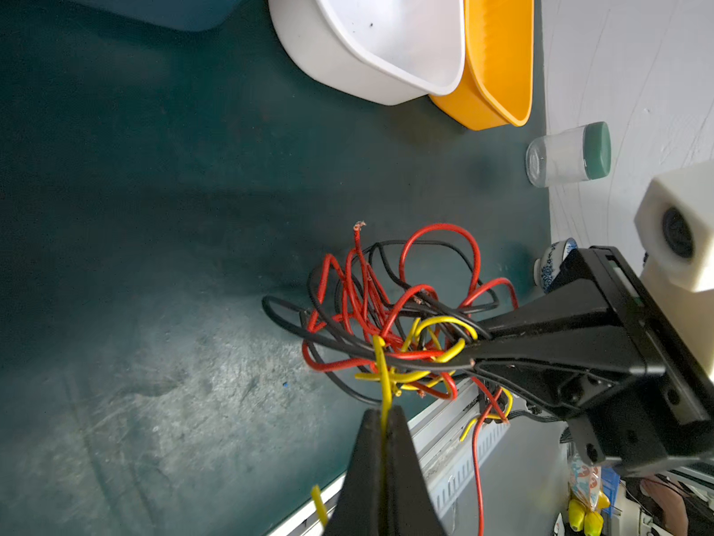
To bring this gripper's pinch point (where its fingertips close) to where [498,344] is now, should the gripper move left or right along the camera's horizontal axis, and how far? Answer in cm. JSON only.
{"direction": "right", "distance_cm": 6.5}

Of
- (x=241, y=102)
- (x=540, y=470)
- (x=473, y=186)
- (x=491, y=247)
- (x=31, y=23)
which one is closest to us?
(x=31, y=23)

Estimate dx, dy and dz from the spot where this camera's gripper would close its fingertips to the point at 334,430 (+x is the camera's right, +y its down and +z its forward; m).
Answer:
(-0.024, 0.076, 0.158)

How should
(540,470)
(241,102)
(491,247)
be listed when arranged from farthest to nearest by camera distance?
(540,470)
(491,247)
(241,102)

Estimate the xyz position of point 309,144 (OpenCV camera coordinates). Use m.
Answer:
(-0.036, -0.089, 0.231)

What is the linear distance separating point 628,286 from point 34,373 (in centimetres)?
28.8

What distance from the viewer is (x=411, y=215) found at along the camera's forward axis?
0.312 meters

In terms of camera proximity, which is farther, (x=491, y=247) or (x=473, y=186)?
(x=491, y=247)

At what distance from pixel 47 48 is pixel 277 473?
256 mm

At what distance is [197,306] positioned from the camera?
0.186 meters

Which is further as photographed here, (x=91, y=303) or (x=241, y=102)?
(x=241, y=102)

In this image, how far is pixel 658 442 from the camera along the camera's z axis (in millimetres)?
127

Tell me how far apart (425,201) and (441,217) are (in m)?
0.033

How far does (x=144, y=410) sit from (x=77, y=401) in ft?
0.093

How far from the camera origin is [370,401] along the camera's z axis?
270 millimetres

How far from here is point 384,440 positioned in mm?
81

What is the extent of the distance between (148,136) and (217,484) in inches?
7.66

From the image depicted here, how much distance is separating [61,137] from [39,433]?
125 millimetres

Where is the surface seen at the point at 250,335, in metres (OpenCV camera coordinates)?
(-0.070, 0.041, 0.207)

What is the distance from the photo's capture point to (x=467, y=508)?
0.389 m

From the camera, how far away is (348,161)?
0.838 feet

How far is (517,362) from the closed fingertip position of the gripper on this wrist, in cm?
8.9

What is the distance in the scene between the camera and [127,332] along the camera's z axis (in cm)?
16.6

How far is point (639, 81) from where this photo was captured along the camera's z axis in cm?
50.4

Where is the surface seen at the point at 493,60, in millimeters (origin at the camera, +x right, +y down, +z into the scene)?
(186, -264, 387)

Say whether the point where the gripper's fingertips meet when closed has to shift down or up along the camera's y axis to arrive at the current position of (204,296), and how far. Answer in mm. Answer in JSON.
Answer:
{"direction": "up", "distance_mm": 32}

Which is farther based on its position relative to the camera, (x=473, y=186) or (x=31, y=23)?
(x=473, y=186)
